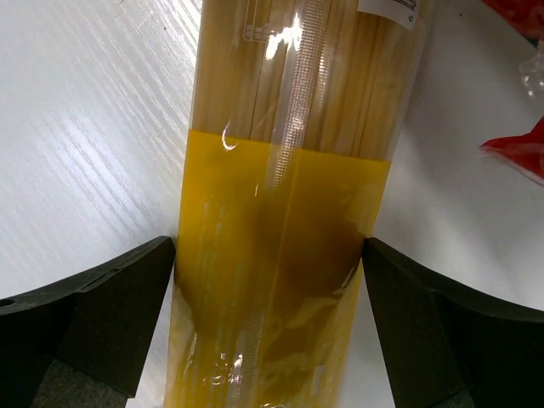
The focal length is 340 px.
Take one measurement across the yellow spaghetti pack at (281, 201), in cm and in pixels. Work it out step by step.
Real size ≈ 7.9 cm
Opposite edges: (183, 191), (377, 212)
Size in the image = √((377 - 183)² + (212 - 191)²) = 195 px
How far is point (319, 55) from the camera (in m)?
0.109
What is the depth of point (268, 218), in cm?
11.9
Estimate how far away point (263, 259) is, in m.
0.122
